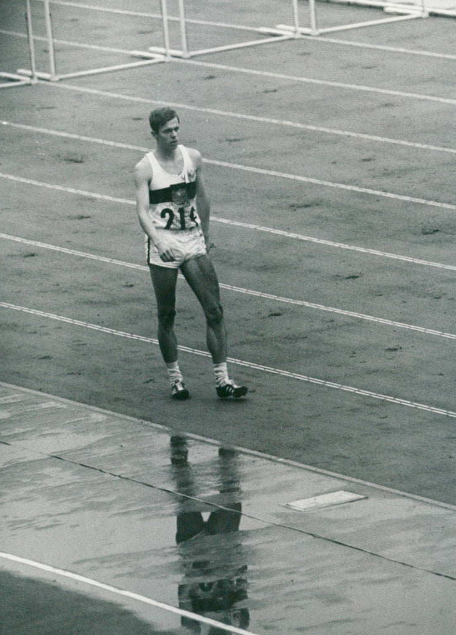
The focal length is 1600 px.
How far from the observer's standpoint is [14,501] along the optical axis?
9543 mm

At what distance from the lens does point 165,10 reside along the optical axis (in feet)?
80.7

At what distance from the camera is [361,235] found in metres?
15.3

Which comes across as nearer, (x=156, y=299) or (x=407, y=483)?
(x=407, y=483)

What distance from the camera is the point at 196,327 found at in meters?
13.0

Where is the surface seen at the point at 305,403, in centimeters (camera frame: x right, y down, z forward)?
(54, 59, 1112)

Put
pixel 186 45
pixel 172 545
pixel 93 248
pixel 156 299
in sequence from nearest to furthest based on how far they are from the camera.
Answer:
pixel 172 545, pixel 156 299, pixel 93 248, pixel 186 45

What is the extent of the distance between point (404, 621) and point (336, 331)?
5211mm

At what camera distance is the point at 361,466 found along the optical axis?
988 cm

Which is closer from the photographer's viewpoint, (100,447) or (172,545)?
(172,545)

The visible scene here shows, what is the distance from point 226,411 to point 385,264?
3.78m

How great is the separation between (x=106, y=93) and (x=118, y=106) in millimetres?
891

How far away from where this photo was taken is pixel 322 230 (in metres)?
15.5

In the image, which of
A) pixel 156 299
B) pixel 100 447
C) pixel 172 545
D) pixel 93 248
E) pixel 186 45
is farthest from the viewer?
pixel 186 45

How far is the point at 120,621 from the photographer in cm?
780

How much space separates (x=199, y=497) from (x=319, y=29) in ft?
55.6

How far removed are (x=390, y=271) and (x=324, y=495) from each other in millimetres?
5054

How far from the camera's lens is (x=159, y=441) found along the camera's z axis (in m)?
10.5

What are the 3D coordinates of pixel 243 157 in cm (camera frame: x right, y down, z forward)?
(18, -184, 1849)

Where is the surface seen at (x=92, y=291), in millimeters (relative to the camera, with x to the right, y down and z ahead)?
(-1190, -230, 14059)

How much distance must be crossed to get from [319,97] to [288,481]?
482 inches

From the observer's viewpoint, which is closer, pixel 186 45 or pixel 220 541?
pixel 220 541

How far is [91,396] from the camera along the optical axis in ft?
37.7
